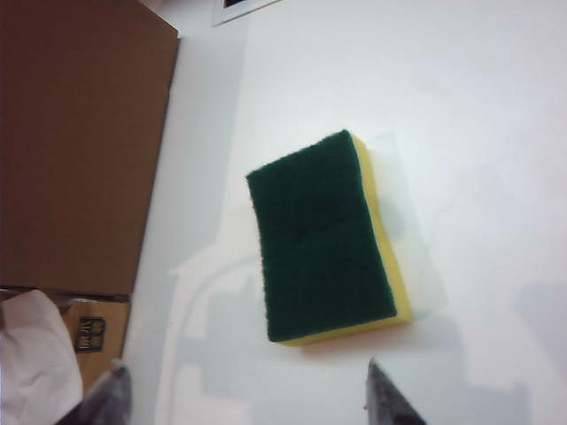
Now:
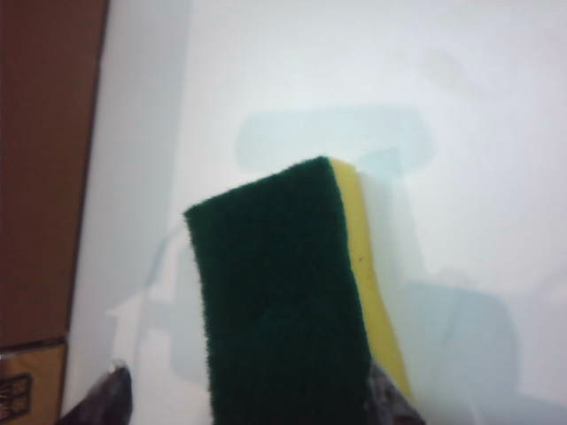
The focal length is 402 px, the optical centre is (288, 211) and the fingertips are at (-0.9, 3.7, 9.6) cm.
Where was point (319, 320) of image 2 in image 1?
[343, 235]
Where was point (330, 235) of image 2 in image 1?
[350, 179]
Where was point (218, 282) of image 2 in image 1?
[270, 220]
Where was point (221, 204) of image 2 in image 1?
[273, 167]
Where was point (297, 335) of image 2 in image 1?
[327, 247]
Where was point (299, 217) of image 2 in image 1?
[329, 169]
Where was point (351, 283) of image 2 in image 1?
[365, 211]
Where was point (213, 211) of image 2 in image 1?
[268, 172]
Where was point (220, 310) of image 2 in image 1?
[271, 238]
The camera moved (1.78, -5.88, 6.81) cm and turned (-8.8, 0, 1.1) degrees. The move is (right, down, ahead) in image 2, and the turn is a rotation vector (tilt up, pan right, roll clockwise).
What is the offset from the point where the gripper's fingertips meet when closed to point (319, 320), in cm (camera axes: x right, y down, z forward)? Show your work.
Match in image 1: (343, 235)
Lens distortion: small
Without the rotation = (343, 235) rotated by (8.8, 0, -1.1) degrees = (343, 172)
Shift in y = 172 - 320 = -148 px
Pixels from centre = 172 - 211 = -39 px
Depth = (focal length * move down - pixels from centre * move ahead) / shift = (402 * (-5.88) - (-39) * 6.81) / (-148) = (-2363.76 - (-265.59)) / (-148) = -2098.17 / (-148) = 14.2 cm
Right of the camera = (x - centre x) * depth / focal length = (319 - 288) * 14.2 / 402 = 1.1 cm
Down from the camera = (y - centre y) * depth / focal length = (320 - 211) * 14.2 / 402 = 3.9 cm
Offset = (right, down, depth) - fingertips = (1.1, 3.9, 14.2) - (-0.9, 3.7, 9.6) = (2.0, 0.2, 4.6) cm
If I closed now, would that point be between the fingertips? no
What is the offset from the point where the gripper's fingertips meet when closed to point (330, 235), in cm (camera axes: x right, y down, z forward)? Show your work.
Match in image 1: (350, 179)
Lens distortion: small
Without the rotation = (350, 179) rotated by (8.8, 0, -1.1) degrees = (350, 114)
Shift in y = 114 - 235 = -121 px
Pixels from centre = 114 - 211 = -97 px
Depth = (focal length * move down - pixels from centre * move ahead) / shift = (402 * (-5.88) - (-97) * 6.81) / (-121) = (-2363.76 - (-660.57)) / (-121) = -1703.19 / (-121) = 14.1 cm
Right of the camera = (x - centre x) * depth / focal length = (330 - 288) * 14.1 / 402 = 1.5 cm
Down from the camera = (y - centre y) * depth / focal length = (235 - 211) * 14.1 / 402 = 0.8 cm
Offset = (right, down, depth) - fingertips = (1.5, 0.8, 14.1) - (-0.9, 3.7, 9.6) = (2.4, -2.9, 4.5) cm
If I closed now, would that point be between the fingertips? no
